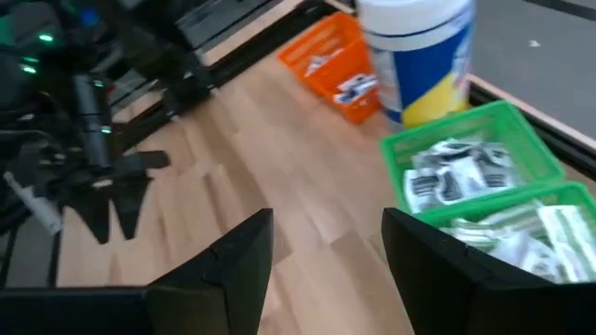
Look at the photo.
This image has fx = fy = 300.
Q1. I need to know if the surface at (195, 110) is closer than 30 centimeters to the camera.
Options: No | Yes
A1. No

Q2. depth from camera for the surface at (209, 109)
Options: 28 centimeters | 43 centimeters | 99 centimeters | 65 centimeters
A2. 65 centimeters

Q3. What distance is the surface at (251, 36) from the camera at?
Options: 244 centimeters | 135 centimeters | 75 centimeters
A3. 75 centimeters

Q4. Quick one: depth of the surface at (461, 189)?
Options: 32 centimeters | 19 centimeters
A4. 32 centimeters

